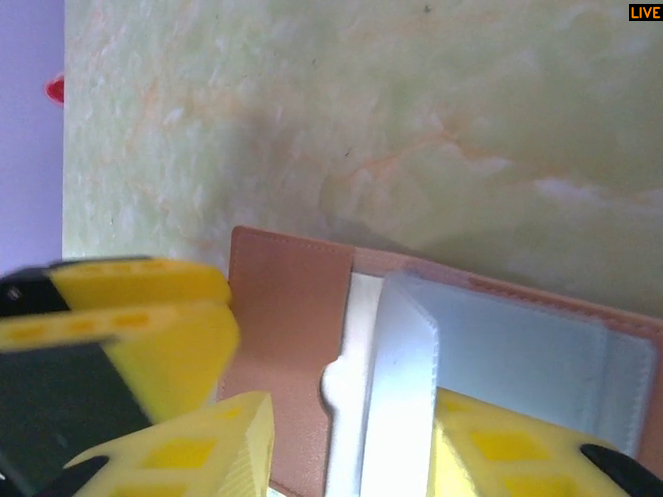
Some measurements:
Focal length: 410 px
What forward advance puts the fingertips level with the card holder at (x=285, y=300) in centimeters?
roughly 7.1 centimetres
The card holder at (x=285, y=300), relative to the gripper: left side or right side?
left
